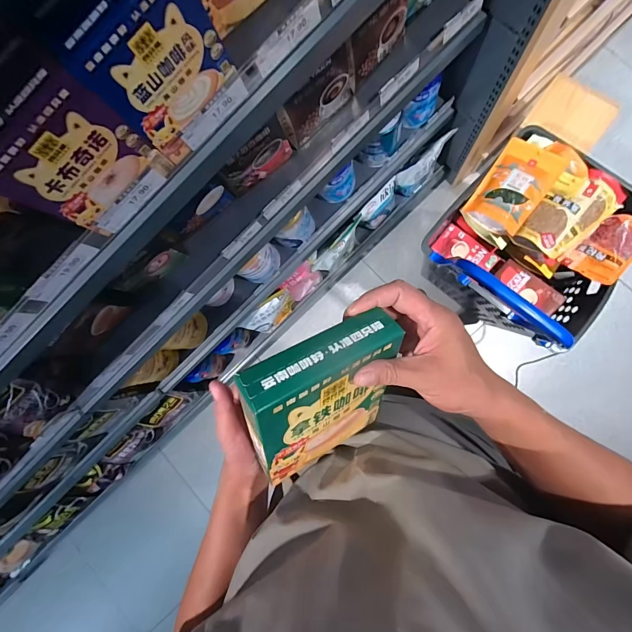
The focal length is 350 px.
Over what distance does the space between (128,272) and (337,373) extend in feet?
1.90

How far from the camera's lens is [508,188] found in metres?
0.80

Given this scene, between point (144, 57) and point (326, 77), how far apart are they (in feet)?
1.28

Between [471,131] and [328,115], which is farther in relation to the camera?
[471,131]

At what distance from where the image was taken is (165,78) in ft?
1.16

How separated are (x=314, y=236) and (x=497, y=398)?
80.7cm

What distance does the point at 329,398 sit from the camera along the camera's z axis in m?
0.28

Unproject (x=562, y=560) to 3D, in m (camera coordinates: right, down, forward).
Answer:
(0.157, 0.156, 0.223)

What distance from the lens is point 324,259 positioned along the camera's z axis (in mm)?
1133

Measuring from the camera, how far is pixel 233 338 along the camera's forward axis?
3.984 ft

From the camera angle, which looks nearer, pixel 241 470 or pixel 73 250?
pixel 241 470

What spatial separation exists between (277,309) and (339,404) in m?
0.90

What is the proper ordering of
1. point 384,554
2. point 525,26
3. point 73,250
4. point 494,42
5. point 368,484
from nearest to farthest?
point 384,554
point 368,484
point 73,250
point 525,26
point 494,42

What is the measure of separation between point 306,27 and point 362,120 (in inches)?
11.41

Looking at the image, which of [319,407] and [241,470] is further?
[241,470]

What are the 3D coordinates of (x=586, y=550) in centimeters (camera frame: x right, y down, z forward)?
(17.5, 15.2, 22.7)

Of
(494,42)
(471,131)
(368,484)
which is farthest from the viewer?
(471,131)

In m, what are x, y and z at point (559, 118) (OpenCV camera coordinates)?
(0.675, -0.548, 0.972)

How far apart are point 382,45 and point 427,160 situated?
0.48 meters

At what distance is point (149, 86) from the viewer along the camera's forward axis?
34.7 centimetres

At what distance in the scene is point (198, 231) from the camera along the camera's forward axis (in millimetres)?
763

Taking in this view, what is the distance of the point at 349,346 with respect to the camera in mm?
264

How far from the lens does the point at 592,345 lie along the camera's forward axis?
49.91 inches
